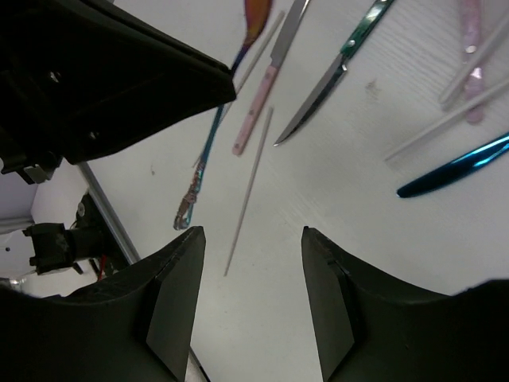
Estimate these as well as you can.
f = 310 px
Which way does the shiny blue knife at pixel (x=453, y=171) travel if it's shoved outward, away from the photo's middle, right or left? Right
Scanning the photo bottom row first and moving up, which gets encountered earlier, the shiny blue knife at pixel (x=453, y=171) or the pink-handled knife at pixel (x=289, y=31)? The shiny blue knife
If something were placed exactly halfway between the pink-handled knife at pixel (x=289, y=31) and the shiny blue knife at pixel (x=453, y=171), would it appear to the right of the pink-handled knife at pixel (x=289, y=31)? Yes
